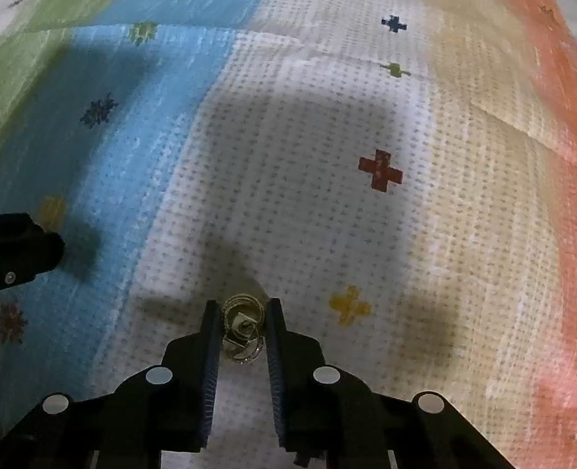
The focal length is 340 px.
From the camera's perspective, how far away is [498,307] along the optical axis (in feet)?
0.416

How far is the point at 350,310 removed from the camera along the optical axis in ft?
0.405

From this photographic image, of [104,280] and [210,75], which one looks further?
[210,75]

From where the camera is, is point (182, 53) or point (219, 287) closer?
point (219, 287)

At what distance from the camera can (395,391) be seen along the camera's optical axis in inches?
4.53

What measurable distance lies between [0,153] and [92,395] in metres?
0.143

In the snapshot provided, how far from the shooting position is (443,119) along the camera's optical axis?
15.0 centimetres

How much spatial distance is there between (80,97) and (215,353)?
0.153 metres

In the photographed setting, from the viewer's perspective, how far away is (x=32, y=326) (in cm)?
11.5

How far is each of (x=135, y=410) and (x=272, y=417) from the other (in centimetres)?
6.3

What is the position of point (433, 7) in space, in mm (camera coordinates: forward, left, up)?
(184, -108, 158)

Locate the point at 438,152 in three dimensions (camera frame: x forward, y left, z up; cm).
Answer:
(14.4, -7.1, 3.8)

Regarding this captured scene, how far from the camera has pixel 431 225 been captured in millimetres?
134

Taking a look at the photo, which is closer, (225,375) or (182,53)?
(225,375)

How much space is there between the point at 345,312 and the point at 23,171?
0.171 m

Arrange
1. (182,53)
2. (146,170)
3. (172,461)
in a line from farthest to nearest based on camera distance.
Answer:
(182,53)
(146,170)
(172,461)

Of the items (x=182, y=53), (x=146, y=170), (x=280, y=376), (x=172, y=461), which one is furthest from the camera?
(x=182, y=53)

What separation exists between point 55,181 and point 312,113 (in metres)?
0.128

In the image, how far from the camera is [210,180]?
0.446ft

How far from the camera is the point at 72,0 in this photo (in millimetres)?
178

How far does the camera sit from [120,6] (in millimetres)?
173

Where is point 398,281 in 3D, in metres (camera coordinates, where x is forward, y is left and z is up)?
(0.127, -0.043, -0.018)

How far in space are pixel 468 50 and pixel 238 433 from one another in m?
0.240
